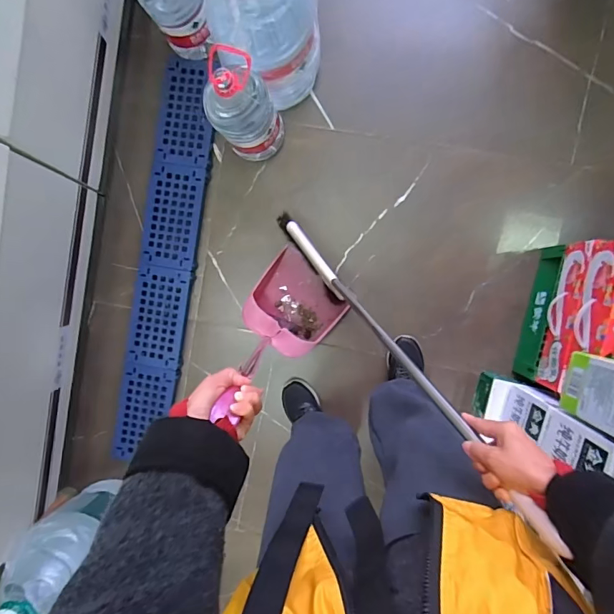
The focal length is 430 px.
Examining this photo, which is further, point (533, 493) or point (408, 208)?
point (408, 208)

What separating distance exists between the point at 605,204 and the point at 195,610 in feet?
4.14

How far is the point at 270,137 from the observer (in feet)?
3.42

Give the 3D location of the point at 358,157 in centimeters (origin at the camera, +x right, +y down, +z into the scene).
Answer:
(13.7, -39.8, 114.4)

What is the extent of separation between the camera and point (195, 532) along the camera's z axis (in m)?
0.33

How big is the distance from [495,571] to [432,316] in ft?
2.86

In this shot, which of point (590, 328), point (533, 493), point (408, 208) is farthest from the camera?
point (408, 208)

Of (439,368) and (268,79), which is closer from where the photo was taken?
(268,79)

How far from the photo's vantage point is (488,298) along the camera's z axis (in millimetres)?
1146

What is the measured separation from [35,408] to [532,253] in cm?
128.2

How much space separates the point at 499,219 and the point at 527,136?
0.21 meters

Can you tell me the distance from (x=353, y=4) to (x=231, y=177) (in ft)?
1.70

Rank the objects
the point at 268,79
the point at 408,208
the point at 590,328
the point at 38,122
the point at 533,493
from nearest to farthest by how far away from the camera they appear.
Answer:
1. the point at 533,493
2. the point at 38,122
3. the point at 590,328
4. the point at 268,79
5. the point at 408,208

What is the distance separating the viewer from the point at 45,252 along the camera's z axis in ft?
2.93

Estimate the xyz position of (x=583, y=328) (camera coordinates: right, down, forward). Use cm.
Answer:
(56.2, 4.3, 87.1)

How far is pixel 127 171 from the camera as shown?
1.18 m

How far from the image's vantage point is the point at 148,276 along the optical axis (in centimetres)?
117.2

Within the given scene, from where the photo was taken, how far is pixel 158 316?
1187mm

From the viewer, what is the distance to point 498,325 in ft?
3.76

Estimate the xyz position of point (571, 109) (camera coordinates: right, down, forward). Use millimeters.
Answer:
(665, -495, 1078)

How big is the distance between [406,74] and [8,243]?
38.12 inches

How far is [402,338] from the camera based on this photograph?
1152mm

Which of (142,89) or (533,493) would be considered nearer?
(533,493)
